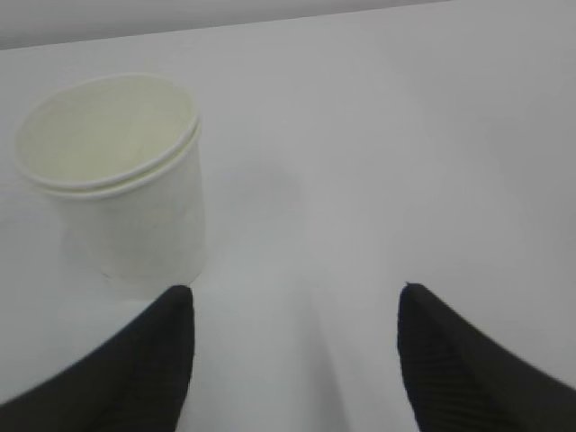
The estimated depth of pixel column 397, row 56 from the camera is 15.8 inches.
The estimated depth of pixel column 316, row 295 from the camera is 8.6 inches.
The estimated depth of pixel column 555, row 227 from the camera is 9.8 inches.
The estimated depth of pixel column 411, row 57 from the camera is 15.7 inches.
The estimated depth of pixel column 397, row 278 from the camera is 8.9 inches.
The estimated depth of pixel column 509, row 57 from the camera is 15.7 inches.
